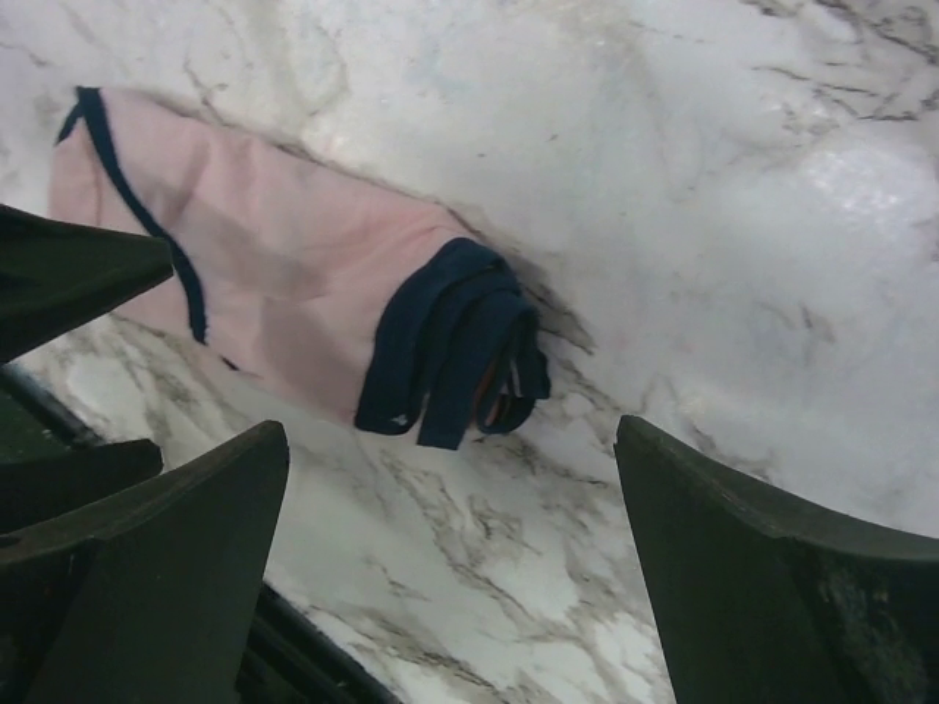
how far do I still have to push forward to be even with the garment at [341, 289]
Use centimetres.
7.3 centimetres.
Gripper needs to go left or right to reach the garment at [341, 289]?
Left.
